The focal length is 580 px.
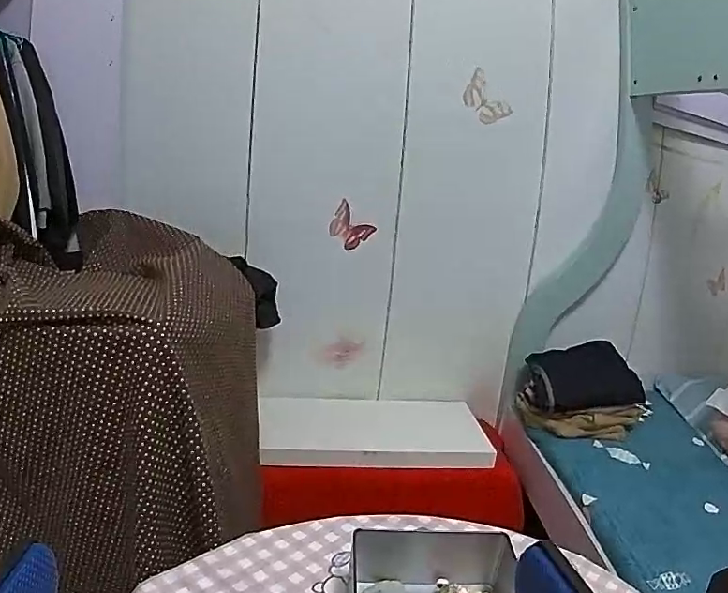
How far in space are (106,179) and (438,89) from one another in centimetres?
89.2

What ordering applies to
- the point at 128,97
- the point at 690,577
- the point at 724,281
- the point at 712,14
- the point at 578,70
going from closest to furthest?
the point at 690,577 → the point at 712,14 → the point at 128,97 → the point at 578,70 → the point at 724,281

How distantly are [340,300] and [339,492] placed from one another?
0.52m

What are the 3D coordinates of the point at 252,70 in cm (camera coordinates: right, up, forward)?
(-27.0, 59.2, 139.8)

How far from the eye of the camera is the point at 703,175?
61.83 inches

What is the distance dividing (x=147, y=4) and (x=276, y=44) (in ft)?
1.19

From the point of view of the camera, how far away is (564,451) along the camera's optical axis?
133.3 centimetres

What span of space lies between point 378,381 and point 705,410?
1.01m

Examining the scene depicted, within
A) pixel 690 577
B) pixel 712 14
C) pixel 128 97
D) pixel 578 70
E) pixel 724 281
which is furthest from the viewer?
pixel 724 281

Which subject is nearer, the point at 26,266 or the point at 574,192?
the point at 26,266

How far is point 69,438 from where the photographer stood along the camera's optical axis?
2.613ft

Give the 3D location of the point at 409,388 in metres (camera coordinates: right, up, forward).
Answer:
(0.135, -0.264, 1.655)

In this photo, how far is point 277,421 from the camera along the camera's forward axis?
1.46 meters

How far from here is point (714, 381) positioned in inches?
65.19

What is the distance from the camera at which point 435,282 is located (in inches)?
62.41

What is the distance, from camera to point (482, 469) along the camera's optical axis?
1376 mm

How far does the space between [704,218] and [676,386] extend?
543 millimetres

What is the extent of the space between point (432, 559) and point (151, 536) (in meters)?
0.52

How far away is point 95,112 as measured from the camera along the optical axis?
51.60 inches

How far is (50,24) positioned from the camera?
121.1 centimetres

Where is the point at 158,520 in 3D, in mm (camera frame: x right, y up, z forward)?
(-313, -340, 796)

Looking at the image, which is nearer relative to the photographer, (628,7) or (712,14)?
(712,14)

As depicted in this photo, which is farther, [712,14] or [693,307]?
[693,307]
